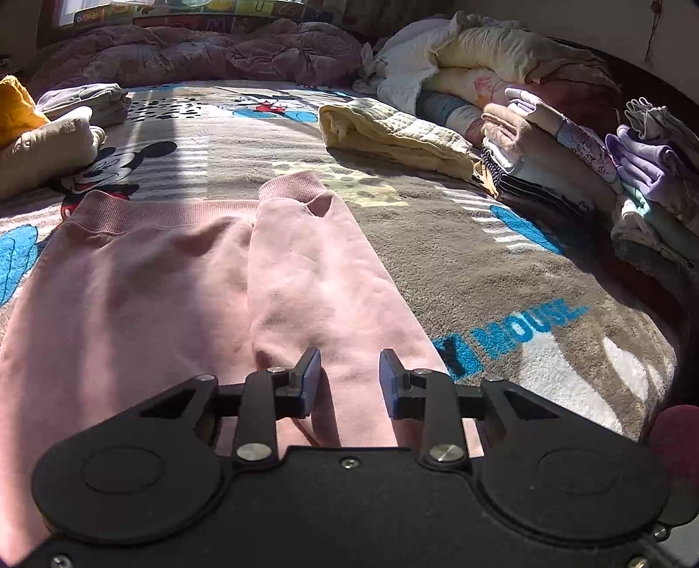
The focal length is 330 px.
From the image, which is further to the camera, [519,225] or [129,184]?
[519,225]

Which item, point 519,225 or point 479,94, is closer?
point 519,225

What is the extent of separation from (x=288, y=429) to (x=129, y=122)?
672 millimetres

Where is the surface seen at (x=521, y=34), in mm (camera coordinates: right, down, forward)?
(449, -651, 581)

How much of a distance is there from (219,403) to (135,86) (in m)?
1.358

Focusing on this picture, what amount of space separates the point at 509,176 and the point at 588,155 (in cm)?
14.2

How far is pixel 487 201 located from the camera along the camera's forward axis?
0.463 m

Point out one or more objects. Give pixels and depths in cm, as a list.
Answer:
- folded yellow cloth (393,135): 47.2 cm
- Mickey Mouse blanket (480,261): 30.8 cm
- purple quilt (196,52): 97.4 cm
- pink sweatshirt (144,279): 18.1 cm

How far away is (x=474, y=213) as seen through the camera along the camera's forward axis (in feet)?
1.300

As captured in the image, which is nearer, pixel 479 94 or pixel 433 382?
pixel 433 382

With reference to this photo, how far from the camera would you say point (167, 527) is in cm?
3.5

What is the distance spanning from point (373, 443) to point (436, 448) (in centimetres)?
7.5

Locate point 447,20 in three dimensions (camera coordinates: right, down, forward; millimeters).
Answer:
(373, -1011, 919)

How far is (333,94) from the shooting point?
999 mm

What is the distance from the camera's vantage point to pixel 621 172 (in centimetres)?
37.4

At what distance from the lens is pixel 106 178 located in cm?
28.6

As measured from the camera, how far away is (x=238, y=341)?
0.171m

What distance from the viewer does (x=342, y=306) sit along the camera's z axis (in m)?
0.194
